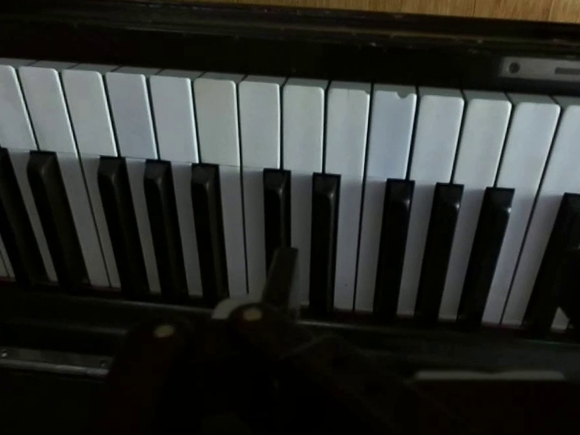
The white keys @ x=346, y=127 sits 25.2 centimetres from the camera.
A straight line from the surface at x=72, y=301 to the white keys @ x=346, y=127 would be 21.2 centimetres long.
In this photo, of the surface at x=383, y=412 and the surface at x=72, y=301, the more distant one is the surface at x=72, y=301.
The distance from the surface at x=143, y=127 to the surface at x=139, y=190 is 4.0 centimetres.
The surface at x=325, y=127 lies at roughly 25.5 centimetres from the camera.
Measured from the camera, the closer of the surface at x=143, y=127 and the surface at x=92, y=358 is the surface at x=143, y=127.
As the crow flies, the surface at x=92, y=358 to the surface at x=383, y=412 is 28.0 centimetres.
